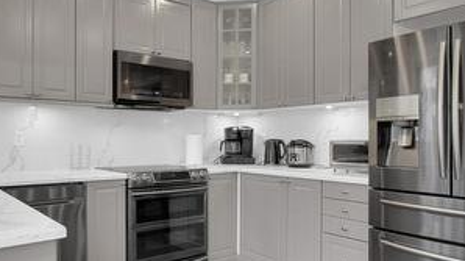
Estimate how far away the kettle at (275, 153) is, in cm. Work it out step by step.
Edge pixels: (274, 138), (274, 165)
Real size ≈ 26.2 cm
Apparent size = 165 - 138 = 27 px
Focal length ≈ 370 px
Distance = focal length · real size / apparent size = 370 · 26.2 / 27 = 359.0 cm
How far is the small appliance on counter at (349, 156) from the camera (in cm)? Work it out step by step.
Edge pixels: (329, 155), (368, 155)
Real size ≈ 29.8 cm
Apparent size = 368 - 329 = 39 px
Distance = focal length · real size / apparent size = 370 · 29.8 / 39 = 282.7 cm
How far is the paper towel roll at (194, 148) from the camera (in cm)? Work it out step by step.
Edge pixels: (194, 134), (194, 166)
Real size ≈ 31.4 cm
Apparent size = 166 - 134 = 32 px
Distance = focal length · real size / apparent size = 370 · 31.4 / 32 = 363.1 cm
